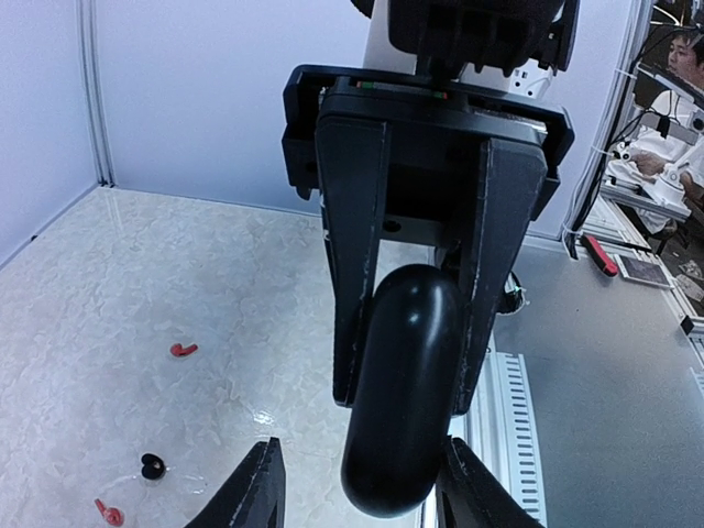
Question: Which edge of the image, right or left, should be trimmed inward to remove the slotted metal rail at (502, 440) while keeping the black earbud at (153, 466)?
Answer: right

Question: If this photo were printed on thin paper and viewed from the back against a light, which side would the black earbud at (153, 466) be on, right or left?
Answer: right

